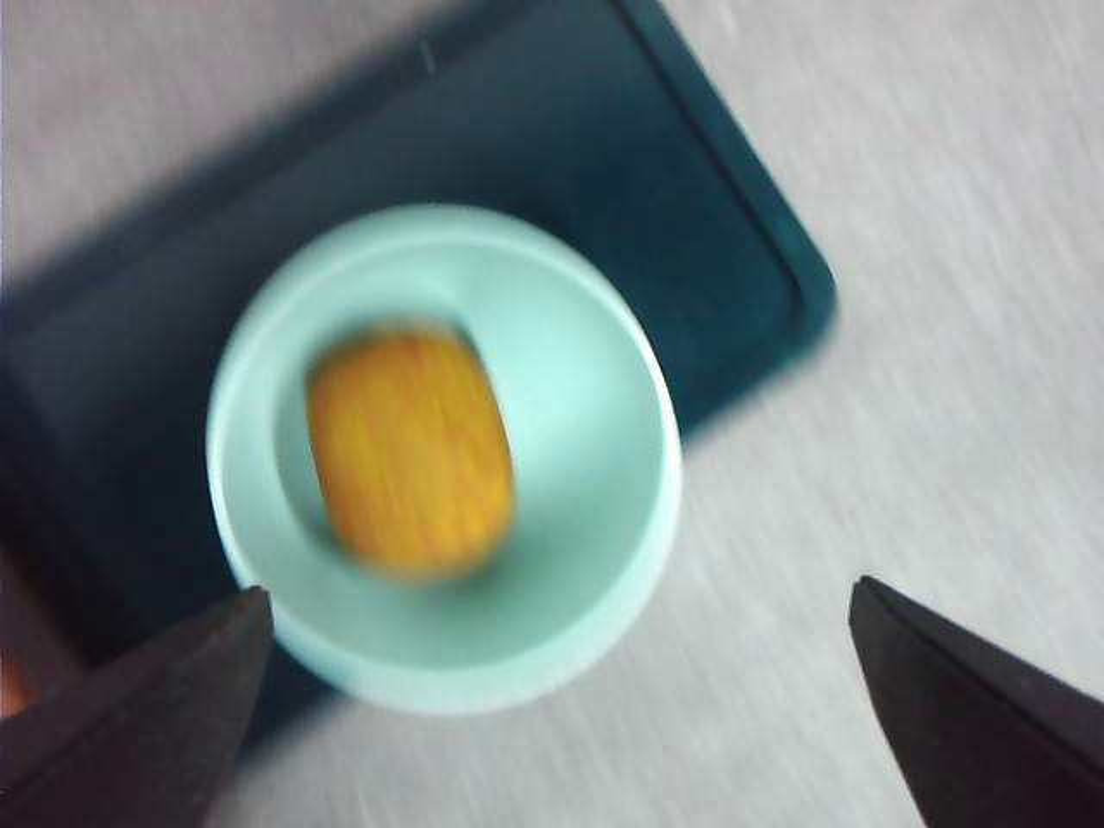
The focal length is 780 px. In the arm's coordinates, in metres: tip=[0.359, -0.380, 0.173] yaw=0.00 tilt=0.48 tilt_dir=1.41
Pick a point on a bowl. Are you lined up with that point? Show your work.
Bowl: pixel (480, 642)
Going straight down, the gripper lands at: (537, 554)
Offset right in the image ~ -0.017 m
Offset up in the image ~ -0.024 m
Image right, in the arm's axes = (cos(yaw), sin(yaw)) = (cos(0.00), sin(0.00)) = (1.000, 0.000)
Image up, in the arm's axes = (-sin(yaw), cos(yaw)) = (0.000, 1.000)
Move = offset right * image right + offset up * image up = -0.017 * (1.000, 0.000) + (-0.024) * (0.000, 1.000) = (-0.017, -0.024) m
Target = tip + move = (0.359, -0.380) + (-0.017, -0.024) = (0.342, -0.404) m
Length of the move = sqrt((-0.017)**2 + (-0.024)**2) = 0.029 m
Lined up (within 0.02 m)? 0.029 >= 0.02, so no
